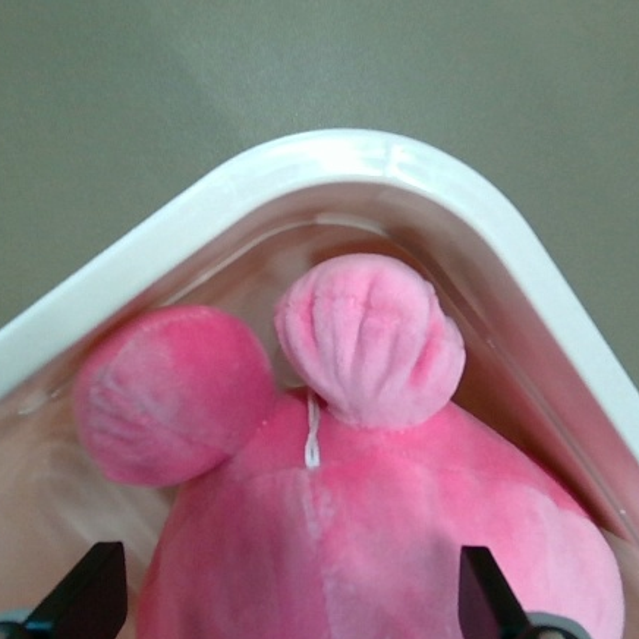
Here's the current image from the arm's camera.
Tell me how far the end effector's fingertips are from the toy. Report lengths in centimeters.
The distance from the fingertips to the toy is 0.8 cm.
